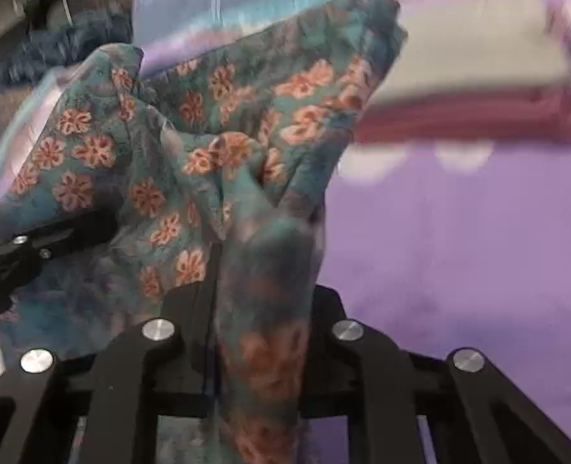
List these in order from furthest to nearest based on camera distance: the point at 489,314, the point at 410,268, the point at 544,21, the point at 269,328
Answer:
1. the point at 544,21
2. the point at 410,268
3. the point at 489,314
4. the point at 269,328

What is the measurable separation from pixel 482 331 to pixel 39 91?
104.6cm

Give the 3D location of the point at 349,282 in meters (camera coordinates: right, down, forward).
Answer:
(0.040, 0.032, 0.247)

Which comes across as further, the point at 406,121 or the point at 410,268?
the point at 406,121

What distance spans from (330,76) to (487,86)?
0.691ft

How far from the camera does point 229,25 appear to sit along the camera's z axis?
79.5 cm

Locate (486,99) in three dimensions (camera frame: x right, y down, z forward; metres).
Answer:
(0.161, -0.096, 0.273)

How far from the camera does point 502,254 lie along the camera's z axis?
213 millimetres

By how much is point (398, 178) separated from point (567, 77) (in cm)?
16.5

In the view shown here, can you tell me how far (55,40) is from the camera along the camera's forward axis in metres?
1.038

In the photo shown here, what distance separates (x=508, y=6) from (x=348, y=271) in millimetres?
304

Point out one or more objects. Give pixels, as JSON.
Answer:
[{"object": "garment", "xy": [196, 142]}]

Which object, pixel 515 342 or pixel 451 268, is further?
pixel 451 268

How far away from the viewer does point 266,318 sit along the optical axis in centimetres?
8.2

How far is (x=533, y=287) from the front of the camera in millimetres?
192

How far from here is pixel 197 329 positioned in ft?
0.300

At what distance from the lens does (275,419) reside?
86mm

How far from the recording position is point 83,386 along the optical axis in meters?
0.070
